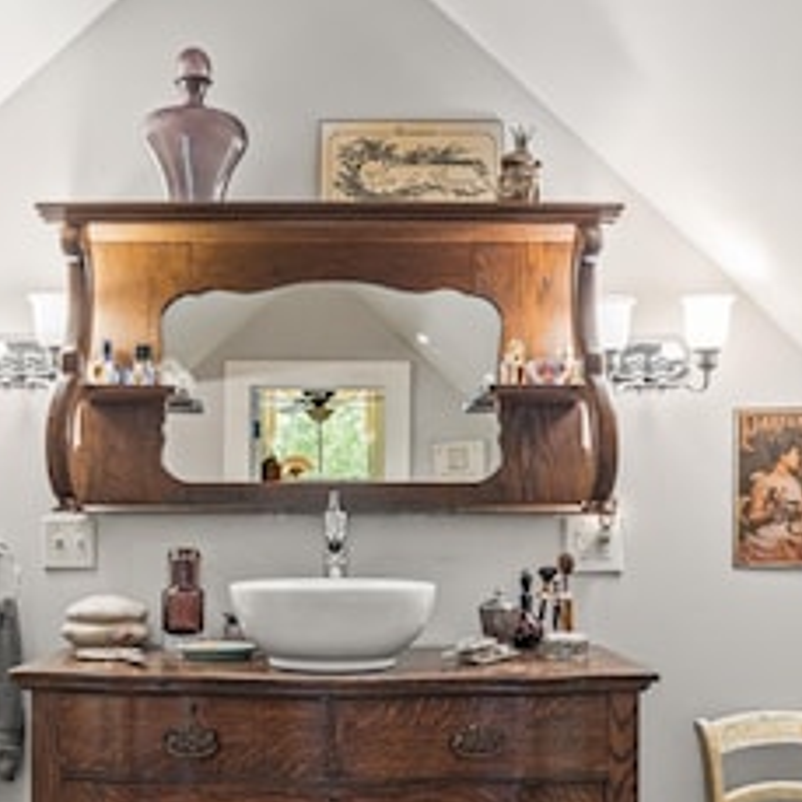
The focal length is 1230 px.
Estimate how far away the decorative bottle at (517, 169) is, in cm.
263.1
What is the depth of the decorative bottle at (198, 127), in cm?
260.8
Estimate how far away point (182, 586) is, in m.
2.65
